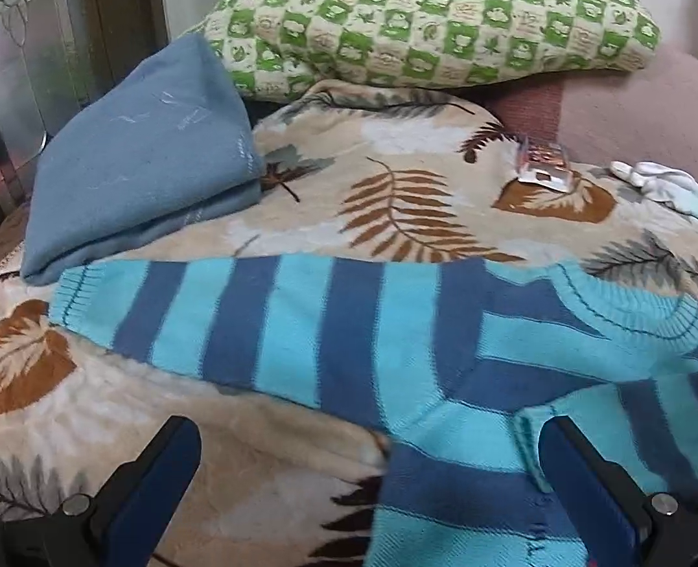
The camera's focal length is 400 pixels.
Which is the more faraway one, the small knitted sweater at column 434, row 326 or the packet at column 544, row 164?
the packet

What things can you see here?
Striped sweater, folded cloth, checked pillow, pink cushion-like item, small packet, white fabric, leaf-print cover, gripper fingers

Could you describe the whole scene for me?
A knitted top with light and dark blue stripes lies on a beige cover printed with brown and grey leaves, one sleeve stretched out to the left and the other folded across the body. Behind it are a folded grey-blue cloth, a green and white checked pillow, a small packet and a white piece of fabric. Two dark gripper fingers reach in from the bottom of the view.

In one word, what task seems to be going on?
Folding

